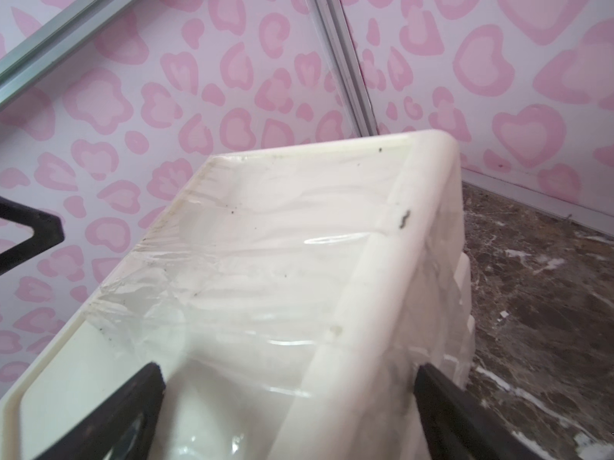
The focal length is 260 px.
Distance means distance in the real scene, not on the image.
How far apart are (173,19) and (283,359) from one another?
0.473m

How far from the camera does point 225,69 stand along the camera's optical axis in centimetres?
42.1

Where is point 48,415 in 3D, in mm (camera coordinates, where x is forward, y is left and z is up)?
(111, 122, -82)

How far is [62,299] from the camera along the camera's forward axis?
1.533ft

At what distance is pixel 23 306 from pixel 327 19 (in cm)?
72.7

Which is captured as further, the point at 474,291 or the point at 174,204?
the point at 474,291

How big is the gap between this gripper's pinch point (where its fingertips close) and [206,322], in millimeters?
37

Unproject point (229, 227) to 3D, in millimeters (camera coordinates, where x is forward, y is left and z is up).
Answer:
(136, 42, 1)

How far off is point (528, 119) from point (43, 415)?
1.511 ft

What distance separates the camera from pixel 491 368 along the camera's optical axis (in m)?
0.228

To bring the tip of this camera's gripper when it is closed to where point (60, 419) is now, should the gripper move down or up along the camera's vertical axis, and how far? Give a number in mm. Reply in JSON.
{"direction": "down", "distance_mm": 29}

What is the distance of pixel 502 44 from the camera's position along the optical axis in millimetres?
282

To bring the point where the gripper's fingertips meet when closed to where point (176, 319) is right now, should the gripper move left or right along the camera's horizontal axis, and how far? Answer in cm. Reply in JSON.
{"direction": "left", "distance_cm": 4.9}

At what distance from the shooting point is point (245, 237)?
4.89 inches

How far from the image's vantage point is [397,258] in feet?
0.254

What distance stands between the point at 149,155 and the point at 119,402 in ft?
1.489

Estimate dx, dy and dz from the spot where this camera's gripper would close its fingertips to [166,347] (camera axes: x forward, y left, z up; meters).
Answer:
(0.004, 0.049, 0.007)

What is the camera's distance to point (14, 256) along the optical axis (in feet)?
0.459

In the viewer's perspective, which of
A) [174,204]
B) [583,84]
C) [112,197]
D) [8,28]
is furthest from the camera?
[112,197]

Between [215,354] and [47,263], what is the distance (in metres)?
0.556

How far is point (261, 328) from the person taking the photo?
0.086 m

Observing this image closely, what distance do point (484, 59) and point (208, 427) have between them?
39.8 cm

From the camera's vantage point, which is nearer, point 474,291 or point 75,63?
point 474,291

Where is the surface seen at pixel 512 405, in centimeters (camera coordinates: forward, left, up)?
(20.9, -15.6, -12.5)

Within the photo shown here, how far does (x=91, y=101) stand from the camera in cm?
36.3

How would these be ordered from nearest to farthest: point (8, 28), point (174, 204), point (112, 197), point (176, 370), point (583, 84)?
point (176, 370)
point (174, 204)
point (583, 84)
point (8, 28)
point (112, 197)

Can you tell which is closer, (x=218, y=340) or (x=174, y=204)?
(x=218, y=340)
